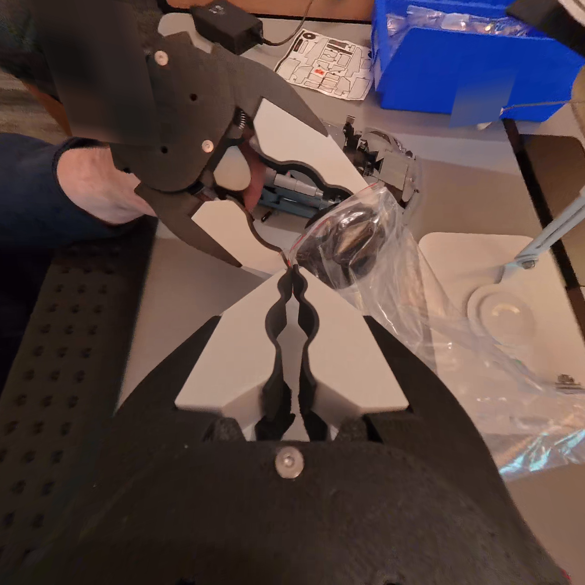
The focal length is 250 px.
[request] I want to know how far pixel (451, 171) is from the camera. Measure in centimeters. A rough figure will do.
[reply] Approximately 35 cm.
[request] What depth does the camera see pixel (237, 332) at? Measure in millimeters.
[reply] Around 87 mm.
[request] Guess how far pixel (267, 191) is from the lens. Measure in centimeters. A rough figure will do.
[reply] Close to 29 cm.
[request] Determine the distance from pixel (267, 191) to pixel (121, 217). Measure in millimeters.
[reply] Around 156 mm, point to point.
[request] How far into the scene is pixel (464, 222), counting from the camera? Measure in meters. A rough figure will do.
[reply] 0.33 m.
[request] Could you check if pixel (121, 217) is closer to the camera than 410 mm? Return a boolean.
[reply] true
